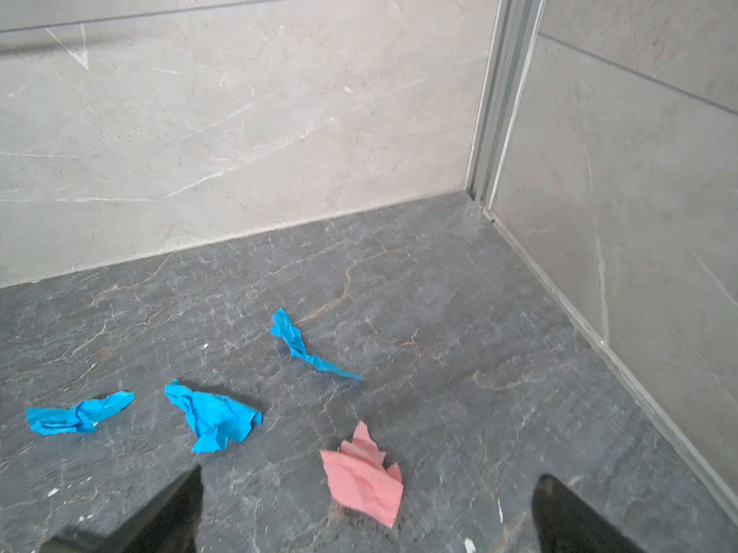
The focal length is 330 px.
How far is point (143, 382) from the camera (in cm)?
32.2
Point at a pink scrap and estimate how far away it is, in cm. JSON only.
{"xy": [361, 482], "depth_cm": 24.1}
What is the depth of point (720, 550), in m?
0.222
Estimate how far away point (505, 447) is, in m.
0.269
